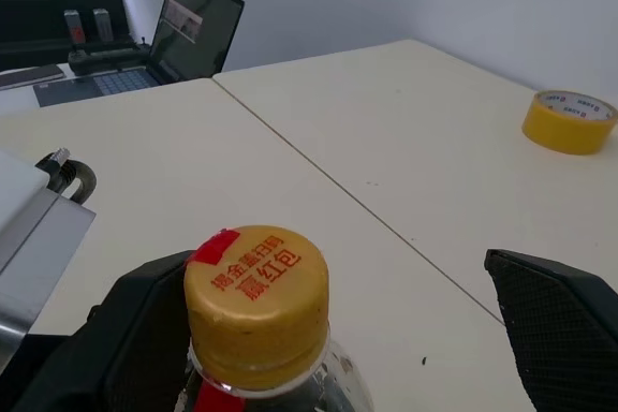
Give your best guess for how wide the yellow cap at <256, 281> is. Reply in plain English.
About 3 centimeters across.
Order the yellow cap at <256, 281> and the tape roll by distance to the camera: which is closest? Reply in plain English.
The yellow cap, by the look of it.
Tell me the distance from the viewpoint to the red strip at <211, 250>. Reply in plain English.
I'd estimate 8 centimeters.
